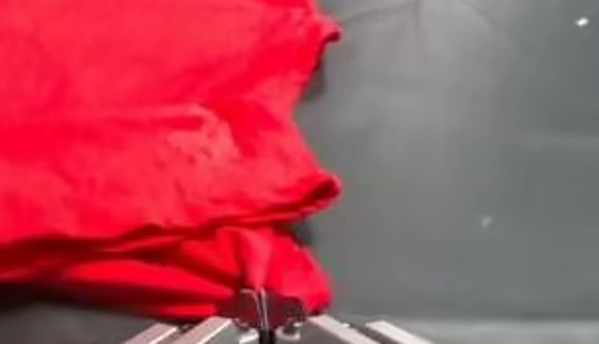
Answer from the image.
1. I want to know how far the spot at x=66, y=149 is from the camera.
Approximately 0.273 metres
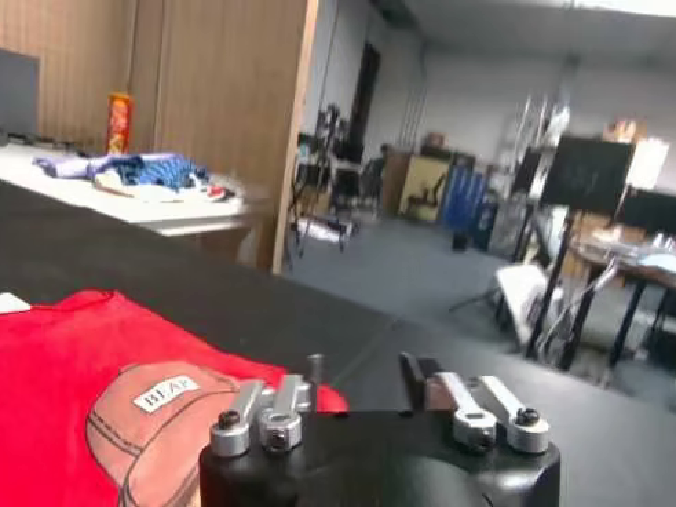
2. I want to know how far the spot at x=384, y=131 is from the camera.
Approximately 6.101 metres
